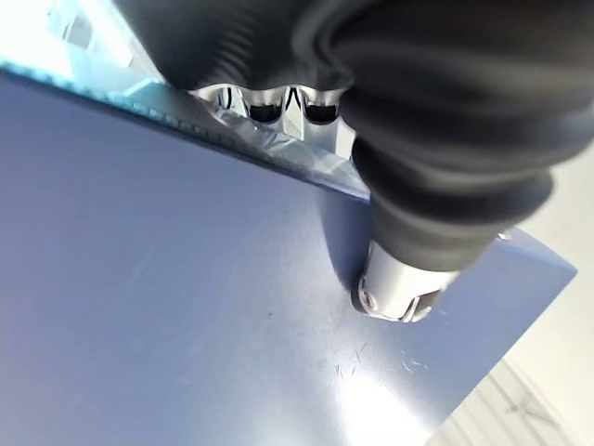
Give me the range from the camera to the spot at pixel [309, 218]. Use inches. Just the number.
3.4
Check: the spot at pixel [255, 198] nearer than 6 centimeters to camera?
no
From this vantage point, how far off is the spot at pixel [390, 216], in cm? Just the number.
7.5
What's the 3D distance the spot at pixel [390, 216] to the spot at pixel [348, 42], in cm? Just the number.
4.1
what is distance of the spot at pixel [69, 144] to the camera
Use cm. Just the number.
6.4
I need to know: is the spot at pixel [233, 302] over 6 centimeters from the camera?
yes
